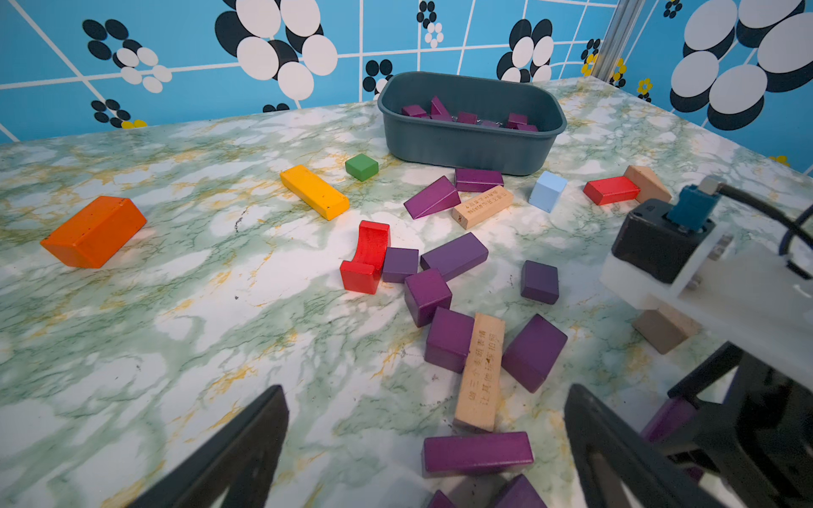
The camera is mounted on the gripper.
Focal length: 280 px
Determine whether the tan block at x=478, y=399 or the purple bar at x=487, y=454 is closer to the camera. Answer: The purple bar.
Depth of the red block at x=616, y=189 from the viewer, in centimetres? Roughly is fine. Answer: Around 36 centimetres.
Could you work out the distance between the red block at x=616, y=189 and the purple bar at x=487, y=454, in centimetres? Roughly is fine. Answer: Around 34 centimetres.
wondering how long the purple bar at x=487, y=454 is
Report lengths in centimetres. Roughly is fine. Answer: Around 6 centimetres.
